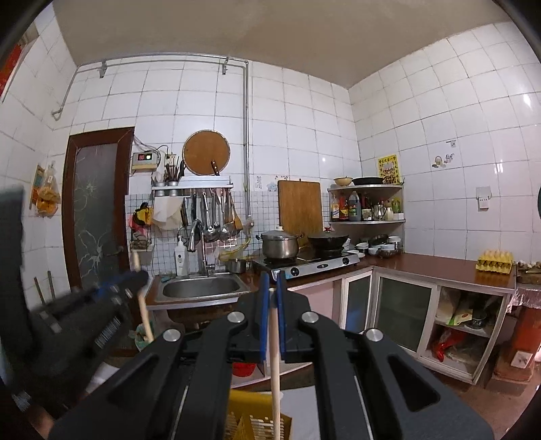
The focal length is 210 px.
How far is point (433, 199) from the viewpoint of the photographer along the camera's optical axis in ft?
4.537

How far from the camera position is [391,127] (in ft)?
5.570

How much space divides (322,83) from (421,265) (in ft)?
6.971

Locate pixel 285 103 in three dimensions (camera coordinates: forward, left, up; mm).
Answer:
(1771, -137, 1136)

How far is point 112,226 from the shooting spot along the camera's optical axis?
1209 mm

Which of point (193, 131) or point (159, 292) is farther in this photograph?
point (193, 131)

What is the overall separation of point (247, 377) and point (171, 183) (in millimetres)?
1384

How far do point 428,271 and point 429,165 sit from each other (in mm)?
956

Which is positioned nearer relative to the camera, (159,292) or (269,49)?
(159,292)

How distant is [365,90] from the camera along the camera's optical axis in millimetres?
1892

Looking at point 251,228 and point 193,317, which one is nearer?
point 193,317

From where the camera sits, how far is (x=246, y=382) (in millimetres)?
1006

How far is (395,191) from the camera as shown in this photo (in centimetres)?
175.2

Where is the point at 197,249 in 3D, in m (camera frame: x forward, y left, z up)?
(1.430, 0.530, -0.197)

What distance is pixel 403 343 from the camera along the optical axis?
1102mm

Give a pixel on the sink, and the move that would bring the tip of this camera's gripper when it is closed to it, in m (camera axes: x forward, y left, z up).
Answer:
(201,286), offset (1.035, 0.419, -0.349)

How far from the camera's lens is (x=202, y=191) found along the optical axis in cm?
141.2

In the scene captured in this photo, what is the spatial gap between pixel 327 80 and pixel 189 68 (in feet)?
5.072
